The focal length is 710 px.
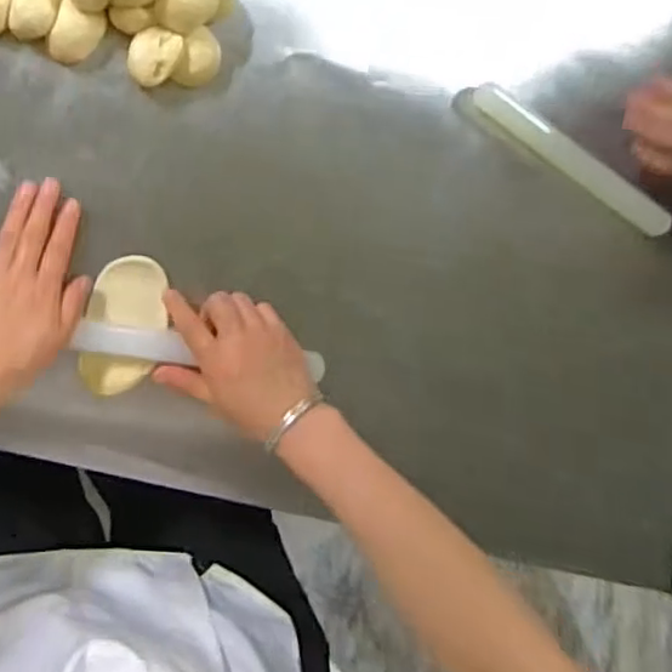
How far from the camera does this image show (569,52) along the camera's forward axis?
0.664 meters

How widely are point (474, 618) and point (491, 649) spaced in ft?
0.054

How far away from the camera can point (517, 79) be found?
0.662 metres

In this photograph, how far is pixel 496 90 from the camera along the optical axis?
0.657m

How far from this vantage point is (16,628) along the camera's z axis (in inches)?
20.16

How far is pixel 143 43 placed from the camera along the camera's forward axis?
53.0 cm

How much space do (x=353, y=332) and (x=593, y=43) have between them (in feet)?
1.152

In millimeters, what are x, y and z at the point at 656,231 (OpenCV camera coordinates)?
(290, -108, 716)

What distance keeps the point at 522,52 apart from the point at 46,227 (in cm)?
45.6

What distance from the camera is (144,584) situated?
60.6 cm

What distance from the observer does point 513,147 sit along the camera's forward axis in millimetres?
677

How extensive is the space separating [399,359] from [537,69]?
0.970 feet

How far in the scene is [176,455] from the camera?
24.65 inches

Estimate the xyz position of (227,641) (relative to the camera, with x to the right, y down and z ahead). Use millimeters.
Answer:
(-88, 220, 575)

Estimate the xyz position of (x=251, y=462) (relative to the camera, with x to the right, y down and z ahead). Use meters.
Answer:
(-0.079, 0.102, 0.639)

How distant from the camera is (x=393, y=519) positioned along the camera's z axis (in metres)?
0.499
